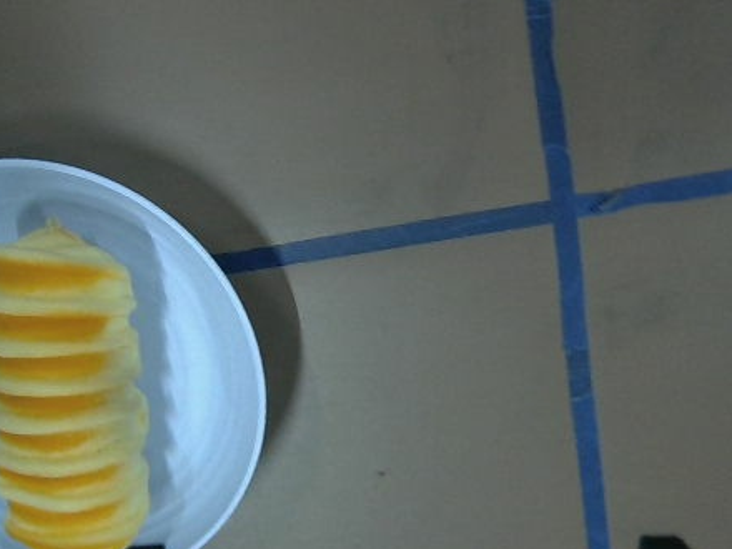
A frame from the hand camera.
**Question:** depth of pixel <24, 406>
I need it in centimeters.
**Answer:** 30.9cm.

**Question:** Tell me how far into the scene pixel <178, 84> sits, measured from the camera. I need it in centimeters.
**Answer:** 31.9cm.

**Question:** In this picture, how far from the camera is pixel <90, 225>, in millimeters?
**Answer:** 331mm.

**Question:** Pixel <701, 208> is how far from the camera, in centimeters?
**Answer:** 31.8cm.

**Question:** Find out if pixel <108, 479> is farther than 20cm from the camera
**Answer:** Yes.

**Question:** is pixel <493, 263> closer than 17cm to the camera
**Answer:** No.

